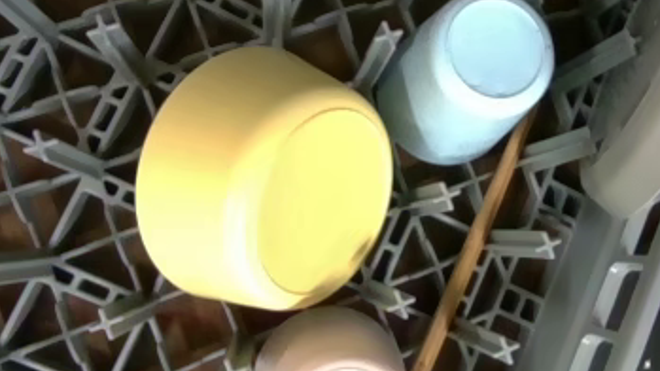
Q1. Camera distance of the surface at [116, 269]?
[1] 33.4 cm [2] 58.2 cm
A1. [1] 33.4 cm

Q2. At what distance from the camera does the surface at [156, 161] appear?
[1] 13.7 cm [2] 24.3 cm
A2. [2] 24.3 cm

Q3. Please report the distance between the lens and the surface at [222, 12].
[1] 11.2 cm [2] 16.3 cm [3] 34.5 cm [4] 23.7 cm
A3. [3] 34.5 cm

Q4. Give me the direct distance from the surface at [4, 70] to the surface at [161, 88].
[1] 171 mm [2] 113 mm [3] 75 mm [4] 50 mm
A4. [3] 75 mm

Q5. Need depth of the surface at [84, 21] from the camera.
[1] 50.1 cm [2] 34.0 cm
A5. [2] 34.0 cm

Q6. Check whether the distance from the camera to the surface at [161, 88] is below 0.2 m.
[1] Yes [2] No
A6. [2] No

